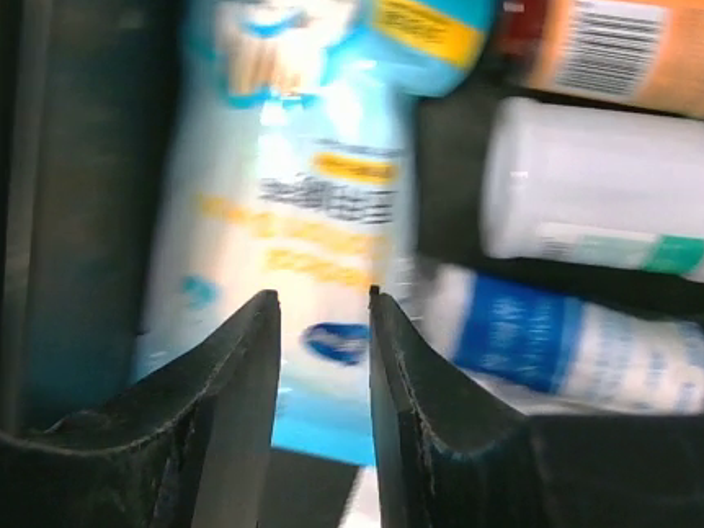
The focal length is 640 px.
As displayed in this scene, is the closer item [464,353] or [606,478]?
[606,478]

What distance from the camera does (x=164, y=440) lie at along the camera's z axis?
67 mm

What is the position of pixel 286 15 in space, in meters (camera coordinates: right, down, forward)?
(-0.019, -0.072, 0.181)

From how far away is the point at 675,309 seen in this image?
0.197m

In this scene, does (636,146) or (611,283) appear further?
(611,283)

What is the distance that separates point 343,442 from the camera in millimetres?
220

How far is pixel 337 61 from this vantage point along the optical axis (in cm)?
17.9

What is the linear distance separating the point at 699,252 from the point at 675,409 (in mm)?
49

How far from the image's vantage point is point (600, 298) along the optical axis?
0.198 m

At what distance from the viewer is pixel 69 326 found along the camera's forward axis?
17.9cm

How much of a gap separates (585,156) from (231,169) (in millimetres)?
103

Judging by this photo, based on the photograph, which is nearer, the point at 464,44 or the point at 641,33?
the point at 641,33

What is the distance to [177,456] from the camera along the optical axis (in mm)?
66

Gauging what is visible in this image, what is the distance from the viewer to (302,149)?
0.616ft

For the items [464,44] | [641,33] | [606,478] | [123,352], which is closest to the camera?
[606,478]

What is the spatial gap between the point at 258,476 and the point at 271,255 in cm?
9.2

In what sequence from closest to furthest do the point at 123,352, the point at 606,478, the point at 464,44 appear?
the point at 606,478 → the point at 464,44 → the point at 123,352

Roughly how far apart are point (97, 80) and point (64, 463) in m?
0.143

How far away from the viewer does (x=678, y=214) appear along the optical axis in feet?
0.531

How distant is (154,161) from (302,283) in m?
0.065

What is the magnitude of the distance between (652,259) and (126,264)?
0.157 metres

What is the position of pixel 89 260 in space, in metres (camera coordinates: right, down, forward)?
(-0.075, -0.001, 0.182)

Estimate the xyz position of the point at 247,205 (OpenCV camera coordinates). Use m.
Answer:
(-0.032, -0.018, 0.198)
